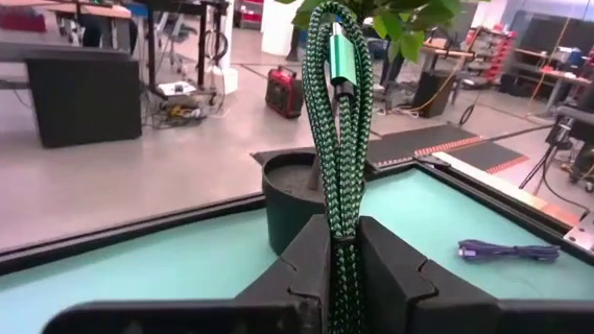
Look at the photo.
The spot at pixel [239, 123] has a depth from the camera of 3.40 m.
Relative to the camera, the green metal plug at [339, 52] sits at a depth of 0.11 m.
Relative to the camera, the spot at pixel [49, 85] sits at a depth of 2.31 m.
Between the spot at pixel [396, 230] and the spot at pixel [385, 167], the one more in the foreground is the spot at pixel [396, 230].
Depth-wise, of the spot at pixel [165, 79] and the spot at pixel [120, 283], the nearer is the spot at pixel [120, 283].
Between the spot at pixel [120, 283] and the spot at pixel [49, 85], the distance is 2.52 m.
